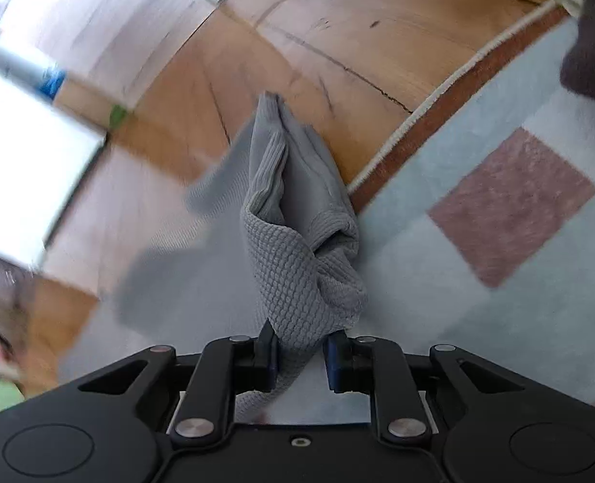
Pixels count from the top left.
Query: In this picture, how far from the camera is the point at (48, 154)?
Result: Maybe 43.9 in.
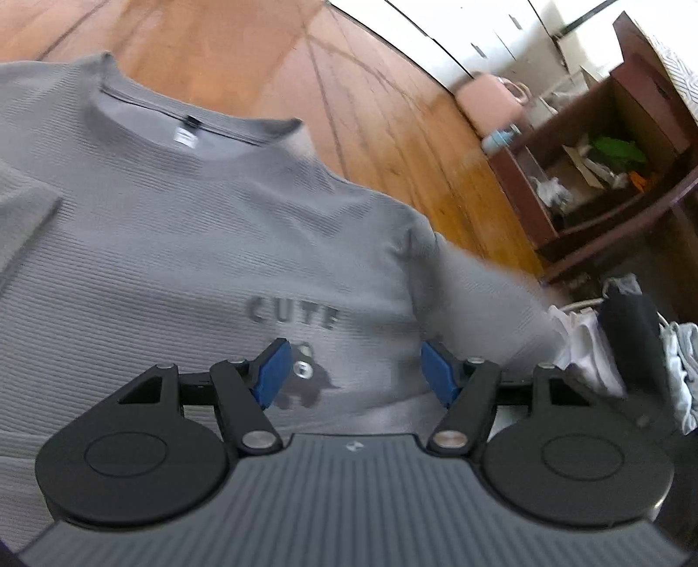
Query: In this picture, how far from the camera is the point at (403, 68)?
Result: Maybe 33.2 in.
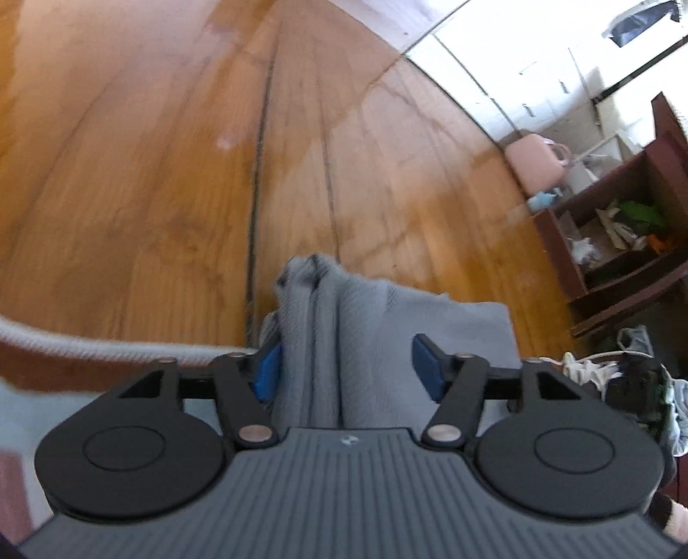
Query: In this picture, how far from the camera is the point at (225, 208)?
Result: Maybe 7.1 in.
